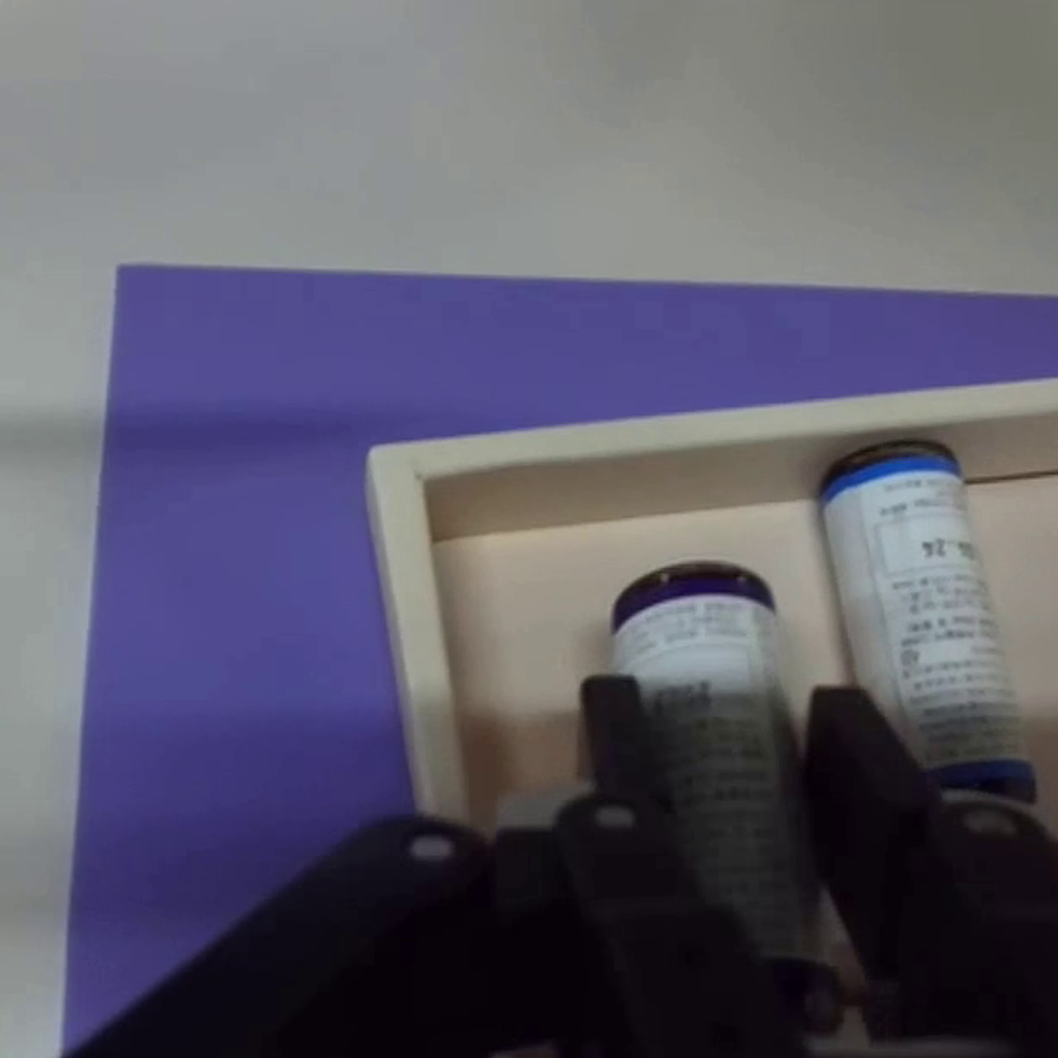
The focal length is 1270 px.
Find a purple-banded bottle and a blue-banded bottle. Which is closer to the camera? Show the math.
Purple-banded bottle: at (714, 761), depth ≈ 17.1 cm
Blue-banded bottle: at (922, 605), depth ≈ 20.3 cm
Comparison: 17.1 < 20.3
Closer: purple-banded bottle
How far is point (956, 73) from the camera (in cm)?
28.7
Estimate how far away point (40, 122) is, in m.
0.250
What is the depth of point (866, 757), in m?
0.146
